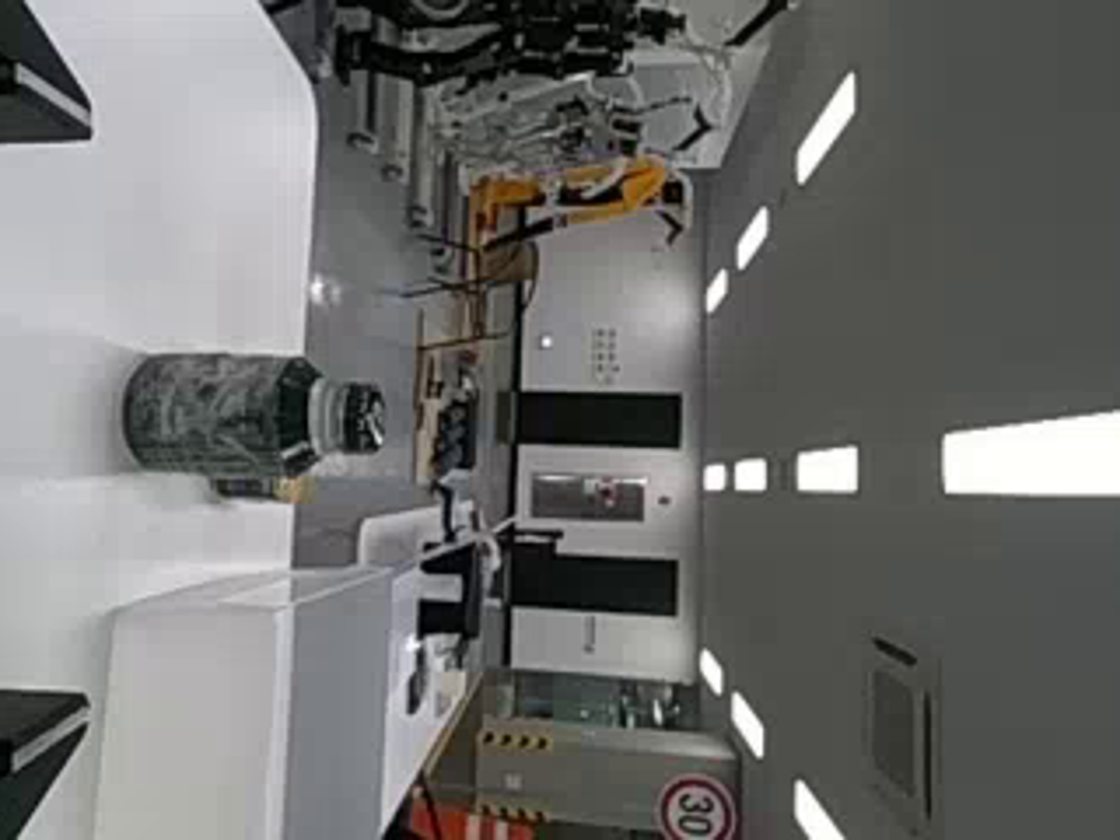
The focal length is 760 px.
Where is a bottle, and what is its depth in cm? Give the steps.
Pixel: (229, 414)
Edge pixels: (124, 416), (383, 416)
Size in the image = 383 - 124 = 259 px
Physical size: about 13.5 cm
Distance = focal length * physical size / size in the image = 760 * 13.5 / 259 = 39.6 cm
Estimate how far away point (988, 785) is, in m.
3.037
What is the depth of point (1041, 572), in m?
2.741
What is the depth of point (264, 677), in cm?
38.2
